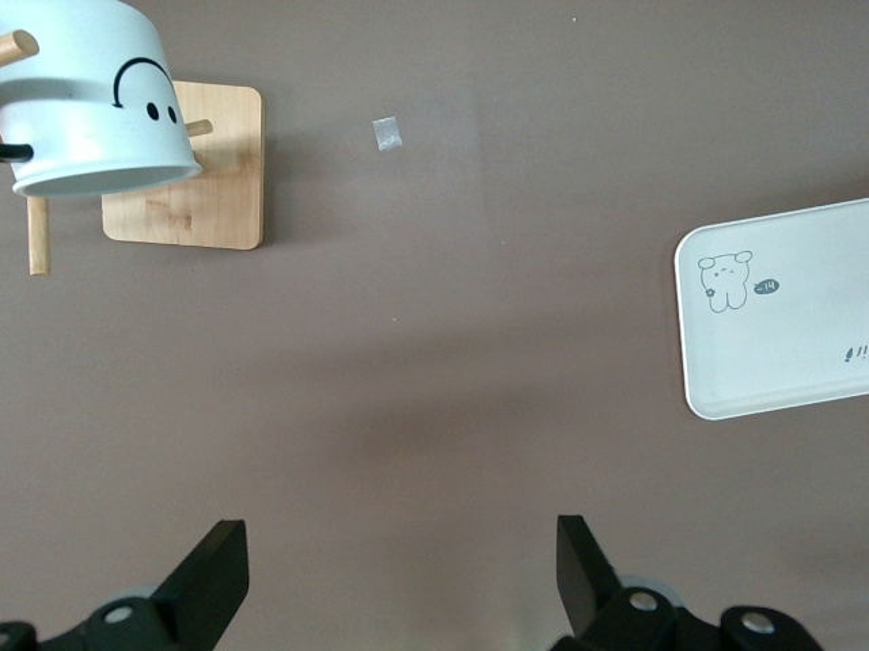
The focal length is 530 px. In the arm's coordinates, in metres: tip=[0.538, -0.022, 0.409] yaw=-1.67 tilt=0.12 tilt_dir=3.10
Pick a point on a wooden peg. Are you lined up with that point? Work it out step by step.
Wooden peg: at (37, 206)
Spot straight below the gripper: (426, 309)
Error right in the image ≈ -0.230 m
Error up in the image ≈ 0.107 m
Image right, in the arm's axes = (cos(yaw), sin(yaw)) = (cos(-1.67), sin(-1.67)) = (-0.099, -0.995)
Image up, in the arm's axes = (-sin(yaw), cos(yaw)) = (0.995, -0.099)
Move = error right × image right + error up × image up = -0.230 × (-0.099, -0.995) + 0.107 × (0.995, -0.099) = (0.129, 0.218) m
New position = tip + move = (0.538, -0.022) + (0.129, 0.218) = (0.667, 0.196) m
Distance to move = √(0.129² + 0.218²) = 0.253 m
Lined up (within 0.02 m)? 0.253 ≥ 0.02, so no
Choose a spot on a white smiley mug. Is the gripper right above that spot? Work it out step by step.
White smiley mug: at (91, 102)
Spot straight below the gripper: (426, 309)
Error right in the image ≈ -0.160 m
Error up in the image ≈ 0.156 m
Image right, in the arm's axes = (cos(yaw), sin(yaw)) = (cos(-1.67), sin(-1.67)) = (-0.099, -0.995)
Image up, in the arm's axes = (-sin(yaw), cos(yaw)) = (0.995, -0.099)
Move = error right × image right + error up × image up = -0.160 × (-0.099, -0.995) + 0.156 × (0.995, -0.099) = (0.171, 0.144) m
New position = tip + move = (0.538, -0.022) + (0.171, 0.144) = (0.709, 0.122) m
Distance to move = √(0.171² + 0.144²) = 0.224 m
Lined up (within 0.02 m)? 0.224 ≥ 0.02, so no
